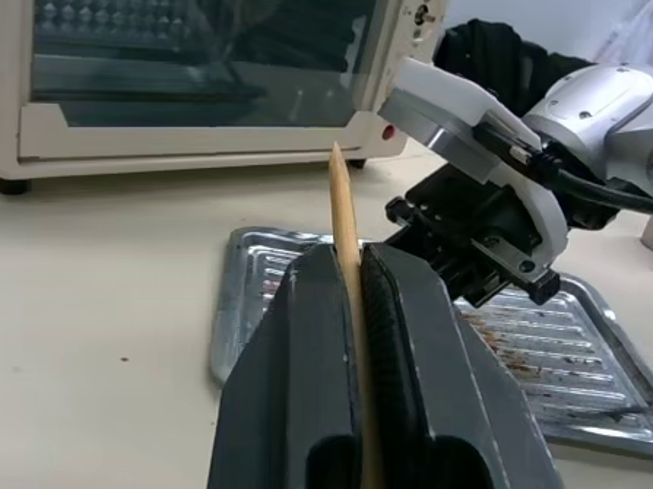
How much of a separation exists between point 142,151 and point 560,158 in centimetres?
25.2

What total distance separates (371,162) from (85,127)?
11.33 inches

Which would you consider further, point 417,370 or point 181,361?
point 181,361

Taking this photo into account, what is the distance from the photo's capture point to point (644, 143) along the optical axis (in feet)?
0.87

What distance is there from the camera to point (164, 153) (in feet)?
1.26

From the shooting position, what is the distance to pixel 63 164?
0.34m

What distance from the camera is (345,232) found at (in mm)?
105

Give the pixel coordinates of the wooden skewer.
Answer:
(346, 259)

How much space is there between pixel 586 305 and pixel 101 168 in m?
0.34

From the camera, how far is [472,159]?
257 millimetres

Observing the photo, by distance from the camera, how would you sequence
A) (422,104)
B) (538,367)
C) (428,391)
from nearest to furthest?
1. (428,391)
2. (422,104)
3. (538,367)

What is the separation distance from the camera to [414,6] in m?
0.42

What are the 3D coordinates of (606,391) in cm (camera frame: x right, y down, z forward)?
(15.3, 8.1, 32.3)

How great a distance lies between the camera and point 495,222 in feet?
0.90

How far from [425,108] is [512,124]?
0.122ft

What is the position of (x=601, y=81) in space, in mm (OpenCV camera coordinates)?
(137, -82, 289)

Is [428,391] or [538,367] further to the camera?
[538,367]

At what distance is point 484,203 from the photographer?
277 millimetres
